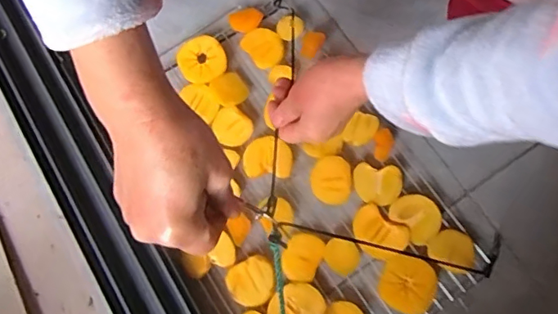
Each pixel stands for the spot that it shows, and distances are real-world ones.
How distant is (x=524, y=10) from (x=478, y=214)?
38.6 centimetres

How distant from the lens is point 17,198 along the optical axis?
65.6 centimetres

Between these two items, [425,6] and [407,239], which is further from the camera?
[425,6]

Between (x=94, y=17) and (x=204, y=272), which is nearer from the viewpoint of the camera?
(x=94, y=17)

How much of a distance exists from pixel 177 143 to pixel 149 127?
19 mm

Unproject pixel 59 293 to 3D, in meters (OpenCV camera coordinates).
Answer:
(-0.264, 0.160, 0.635)

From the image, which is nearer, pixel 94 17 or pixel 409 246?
pixel 94 17

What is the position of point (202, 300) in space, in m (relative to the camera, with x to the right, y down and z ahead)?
(-0.087, 0.156, 0.600)

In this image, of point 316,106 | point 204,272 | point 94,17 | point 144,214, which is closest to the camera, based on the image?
point 94,17

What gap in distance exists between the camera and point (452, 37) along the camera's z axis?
0.34m

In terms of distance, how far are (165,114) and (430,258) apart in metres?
0.40

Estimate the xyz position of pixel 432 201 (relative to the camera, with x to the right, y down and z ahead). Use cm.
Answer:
(17.8, 4.8, 62.2)

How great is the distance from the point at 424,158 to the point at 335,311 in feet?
0.69

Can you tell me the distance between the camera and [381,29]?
0.68m

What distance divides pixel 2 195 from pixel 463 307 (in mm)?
570

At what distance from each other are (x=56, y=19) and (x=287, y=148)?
0.38 meters

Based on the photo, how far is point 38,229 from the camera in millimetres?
649

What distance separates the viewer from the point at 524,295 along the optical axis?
1.984ft

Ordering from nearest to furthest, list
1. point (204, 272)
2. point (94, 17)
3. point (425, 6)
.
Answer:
point (94, 17) < point (204, 272) < point (425, 6)

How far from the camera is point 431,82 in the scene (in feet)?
1.14

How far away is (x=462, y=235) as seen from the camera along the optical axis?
61.8 cm

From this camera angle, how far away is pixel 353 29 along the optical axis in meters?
0.68

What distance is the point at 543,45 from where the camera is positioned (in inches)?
10.75
